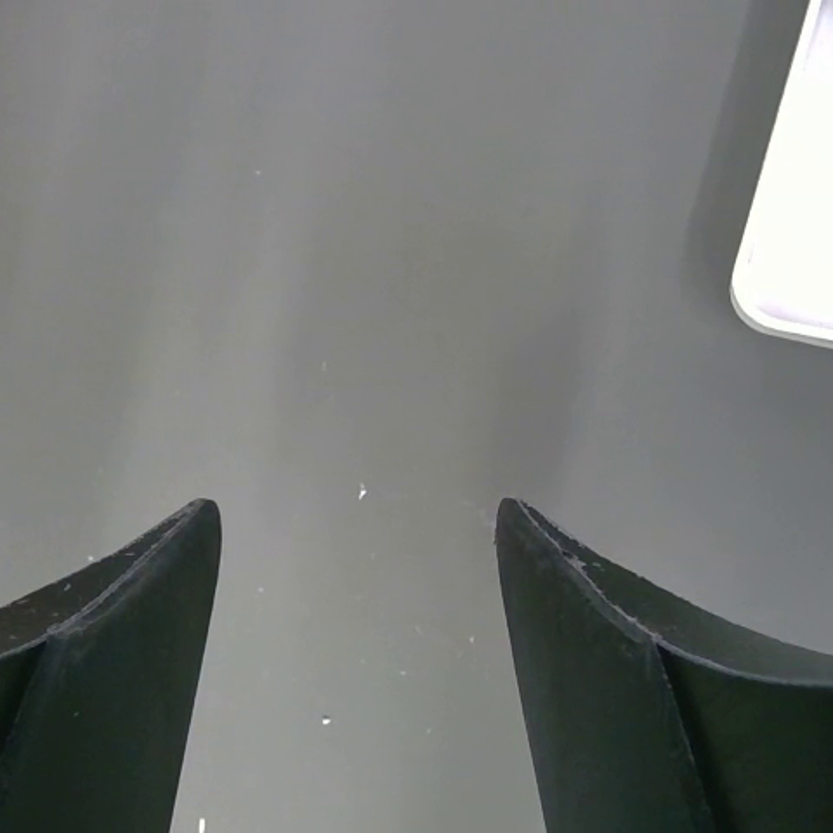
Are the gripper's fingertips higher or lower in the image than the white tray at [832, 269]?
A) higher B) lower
B) lower
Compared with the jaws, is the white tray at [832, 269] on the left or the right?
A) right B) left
A) right
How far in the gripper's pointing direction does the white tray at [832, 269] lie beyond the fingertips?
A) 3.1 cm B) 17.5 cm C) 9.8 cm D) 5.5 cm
C) 9.8 cm
